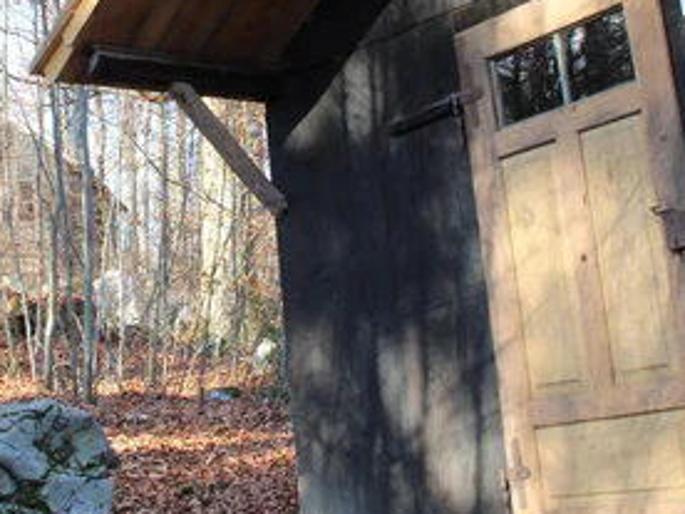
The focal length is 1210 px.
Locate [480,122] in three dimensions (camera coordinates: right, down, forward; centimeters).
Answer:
(67, -66, 595)

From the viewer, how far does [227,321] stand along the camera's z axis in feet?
43.8

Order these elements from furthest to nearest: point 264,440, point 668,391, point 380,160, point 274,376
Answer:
point 274,376
point 264,440
point 380,160
point 668,391

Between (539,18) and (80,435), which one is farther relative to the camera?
(80,435)

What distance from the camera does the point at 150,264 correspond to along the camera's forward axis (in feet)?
47.3

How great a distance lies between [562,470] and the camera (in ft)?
18.4

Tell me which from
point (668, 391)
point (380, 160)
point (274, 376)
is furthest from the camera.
point (274, 376)

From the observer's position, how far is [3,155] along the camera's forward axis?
17.5 metres

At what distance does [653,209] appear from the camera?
17.0 feet

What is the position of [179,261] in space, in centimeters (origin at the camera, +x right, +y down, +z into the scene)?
(-198, 6, 1465)

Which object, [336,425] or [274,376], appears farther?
[274,376]

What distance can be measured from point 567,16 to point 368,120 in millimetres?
1406

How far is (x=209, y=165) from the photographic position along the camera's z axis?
12685mm

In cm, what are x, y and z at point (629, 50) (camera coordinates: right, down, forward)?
(125, -91, 537)

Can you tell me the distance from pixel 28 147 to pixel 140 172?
416 cm

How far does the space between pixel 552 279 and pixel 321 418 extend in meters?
1.85

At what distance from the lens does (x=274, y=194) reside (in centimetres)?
692

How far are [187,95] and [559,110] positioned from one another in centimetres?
218

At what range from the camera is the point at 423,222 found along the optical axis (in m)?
6.29

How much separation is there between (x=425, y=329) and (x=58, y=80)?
246cm

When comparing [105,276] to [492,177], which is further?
[105,276]

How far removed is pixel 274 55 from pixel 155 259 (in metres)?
7.85

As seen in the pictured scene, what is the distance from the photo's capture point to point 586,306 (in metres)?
5.48
